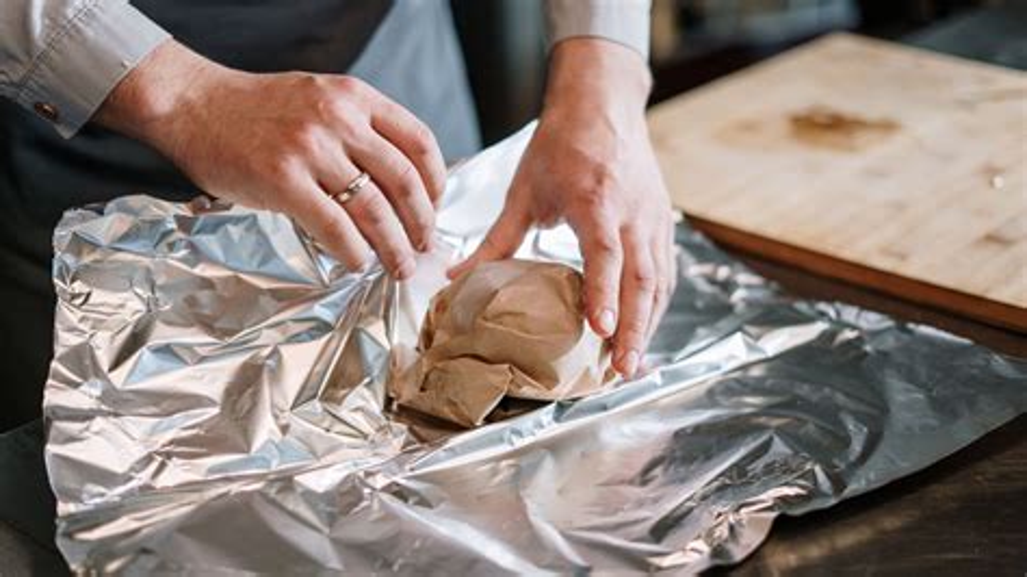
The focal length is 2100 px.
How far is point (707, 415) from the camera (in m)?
1.190
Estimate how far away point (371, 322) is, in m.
1.216
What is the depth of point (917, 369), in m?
1.237
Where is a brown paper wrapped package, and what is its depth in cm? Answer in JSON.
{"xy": [501, 343], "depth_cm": 118.7}
